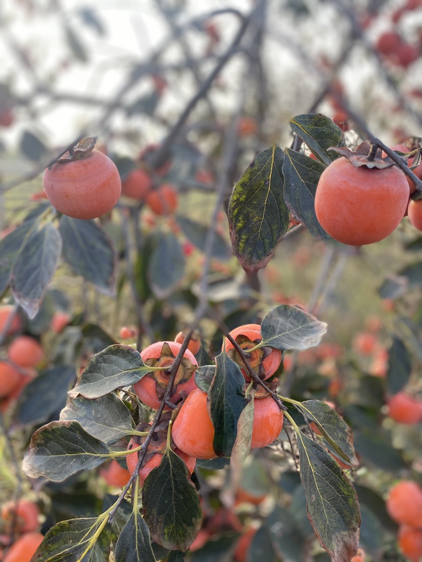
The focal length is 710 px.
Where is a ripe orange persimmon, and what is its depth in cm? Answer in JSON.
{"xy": [360, 201], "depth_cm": 50.2}
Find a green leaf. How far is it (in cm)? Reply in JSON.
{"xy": [259, 211], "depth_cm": 57.0}
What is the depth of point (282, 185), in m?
0.58
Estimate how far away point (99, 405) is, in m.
0.56
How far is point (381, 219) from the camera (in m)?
0.51
